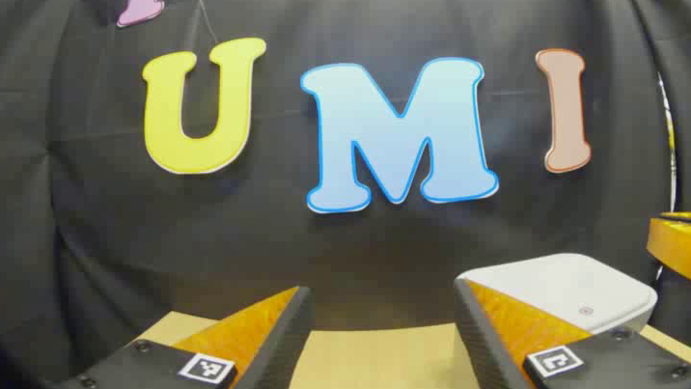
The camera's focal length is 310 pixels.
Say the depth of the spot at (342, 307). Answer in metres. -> 0.731 metres.
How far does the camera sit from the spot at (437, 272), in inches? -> 27.4 inches.
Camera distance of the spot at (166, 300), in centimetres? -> 78.1 centimetres.
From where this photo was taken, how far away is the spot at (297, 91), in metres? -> 0.663 metres.
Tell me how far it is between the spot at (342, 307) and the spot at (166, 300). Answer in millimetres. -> 542 millimetres.
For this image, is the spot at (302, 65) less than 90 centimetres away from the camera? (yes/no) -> Yes.
